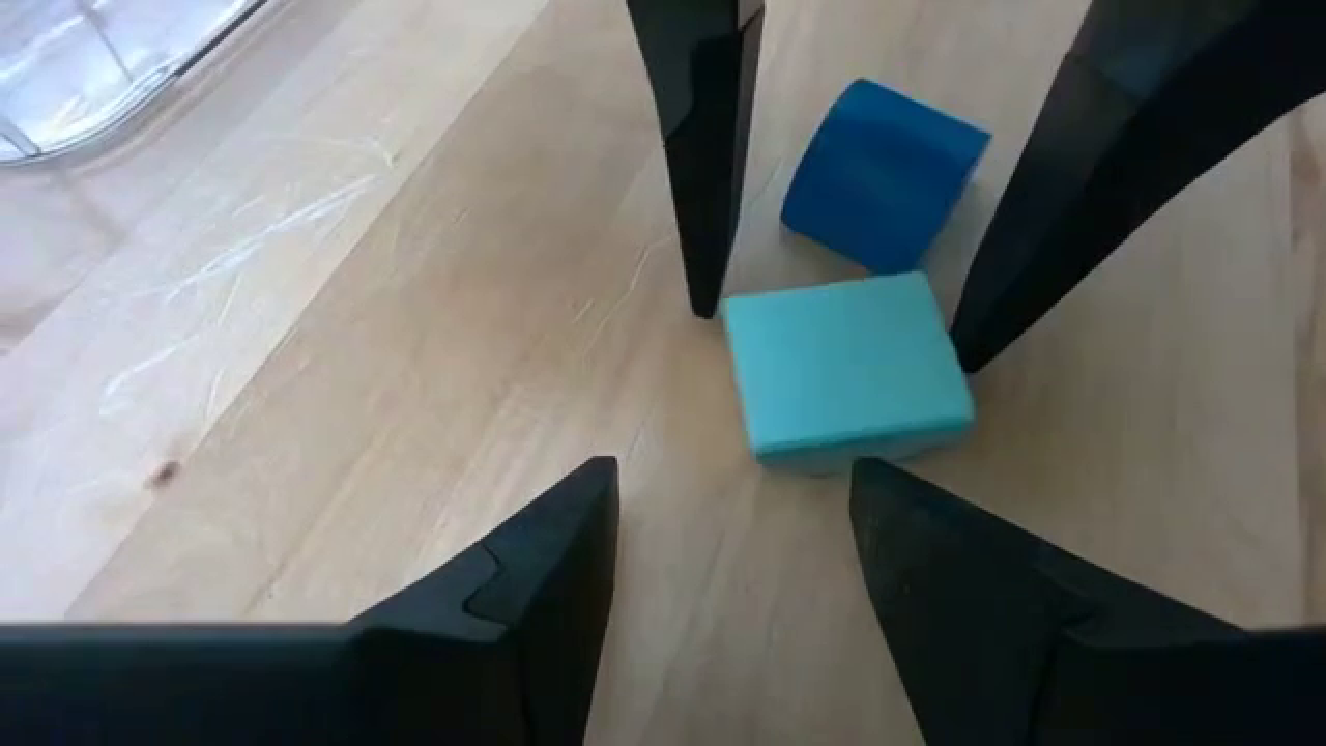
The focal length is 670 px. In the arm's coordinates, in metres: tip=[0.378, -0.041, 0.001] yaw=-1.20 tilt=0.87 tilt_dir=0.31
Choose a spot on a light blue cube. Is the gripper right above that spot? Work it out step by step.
Light blue cube: at (848, 369)
Where the gripper would land: (724, 511)
Error right in the picture: about 0.019 m
Error up in the picture: about 0.018 m
Picture right, in the arm's axes = (cos(yaw), sin(yaw)) = (cos(-1.20), sin(-1.20)) = (0.362, -0.932)
Picture up, in the arm's axes = (-sin(yaw), cos(yaw)) = (0.932, 0.362)
Move = error right * picture right + error up * picture up = 0.019 * (0.362, -0.932) + 0.018 * (0.932, 0.362) = (0.024, -0.011) m
Target = tip + move = (0.378, -0.041) + (0.024, -0.011) = (0.402, -0.052) m
Length of the move = sqrt(0.024^2 + (-0.011)^2) = 0.026 m
Lined up (within 0.02 m)? 0.026 >= 0.02, so no
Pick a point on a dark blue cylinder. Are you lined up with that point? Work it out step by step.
Dark blue cylinder: at (885, 170)
Where the gripper would land: (724, 511)
Error right in the picture: about 0.030 m
Error up in the picture: about 0.058 m
Picture right, in the arm's axes = (cos(yaw), sin(yaw)) = (cos(-1.20), sin(-1.20)) = (0.362, -0.932)
Picture up, in the arm's axes = (-sin(yaw), cos(yaw)) = (0.932, 0.362)
Move = error right * picture right + error up * picture up = 0.030 * (0.362, -0.932) + 0.058 * (0.932, 0.362) = (0.065, -0.007) m
Target = tip + move = (0.378, -0.041) + (0.065, -0.007) = (0.443, -0.048) m
Length of the move = sqrt(0.065^2 + (-0.007)^2) = 0.065 m
Lined up (within 0.02 m)? 0.065 >= 0.02, so no
